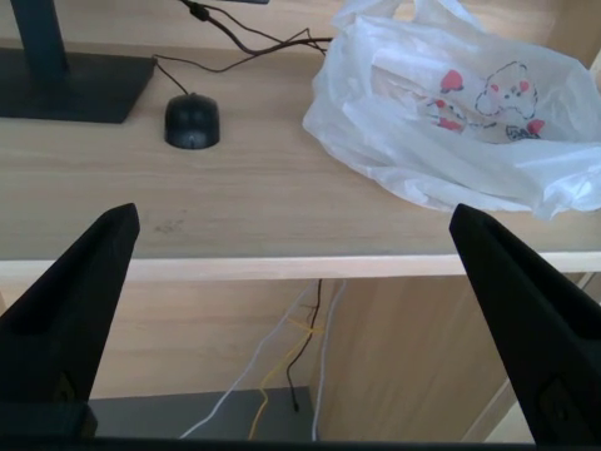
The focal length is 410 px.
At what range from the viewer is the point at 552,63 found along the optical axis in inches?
16.74

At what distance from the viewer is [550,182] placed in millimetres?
237

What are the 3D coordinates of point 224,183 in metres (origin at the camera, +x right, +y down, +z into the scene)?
(-0.062, -0.033, 0.324)

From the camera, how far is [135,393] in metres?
1.089

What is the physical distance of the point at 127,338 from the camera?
956 millimetres

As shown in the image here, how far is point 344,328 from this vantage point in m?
0.886

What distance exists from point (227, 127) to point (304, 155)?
0.093 m

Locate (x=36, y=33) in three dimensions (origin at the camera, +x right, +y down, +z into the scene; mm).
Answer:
(-285, -208, 421)

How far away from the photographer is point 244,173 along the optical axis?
0.341 meters

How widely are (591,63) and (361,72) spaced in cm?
47.9

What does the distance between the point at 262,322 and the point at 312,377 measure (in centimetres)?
25.5

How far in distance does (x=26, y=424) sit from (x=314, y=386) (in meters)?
1.131

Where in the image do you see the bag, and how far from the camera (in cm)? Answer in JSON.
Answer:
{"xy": [468, 107], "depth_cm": 50.0}

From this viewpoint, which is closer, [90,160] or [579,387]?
[579,387]

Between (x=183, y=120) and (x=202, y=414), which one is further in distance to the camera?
(x=202, y=414)

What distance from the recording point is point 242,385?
1.125m

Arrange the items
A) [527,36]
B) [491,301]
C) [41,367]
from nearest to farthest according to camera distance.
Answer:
1. [41,367]
2. [491,301]
3. [527,36]

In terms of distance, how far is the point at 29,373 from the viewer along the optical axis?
0.220 ft
